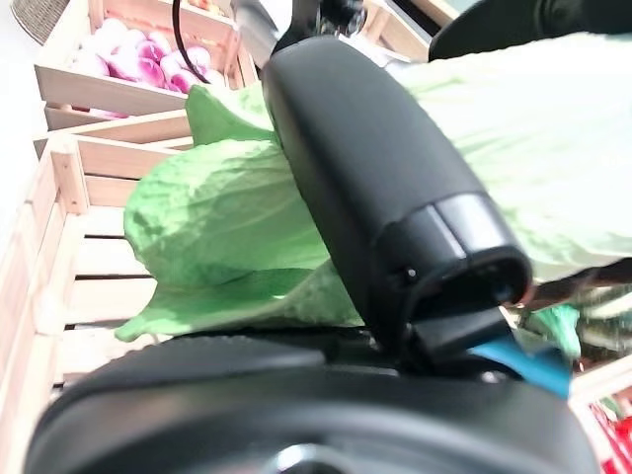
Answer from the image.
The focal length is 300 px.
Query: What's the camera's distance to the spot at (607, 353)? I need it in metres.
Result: Its depth is about 0.275 m.
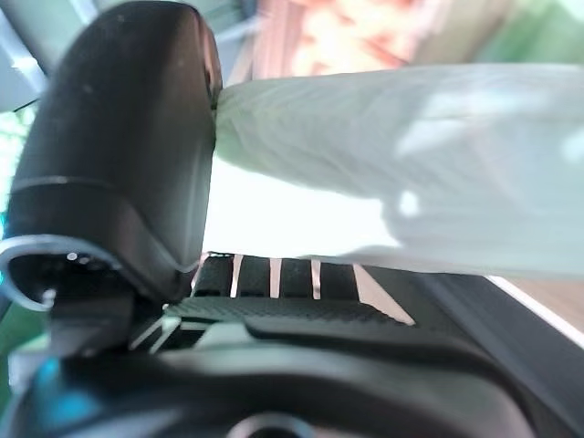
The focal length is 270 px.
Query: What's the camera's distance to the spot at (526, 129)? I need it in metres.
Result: Its depth is about 0.085 m.
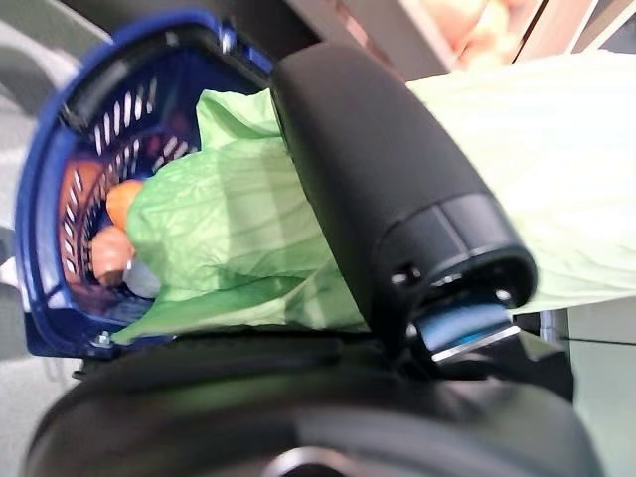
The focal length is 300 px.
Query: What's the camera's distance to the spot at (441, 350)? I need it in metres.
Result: Its depth is about 0.056 m.
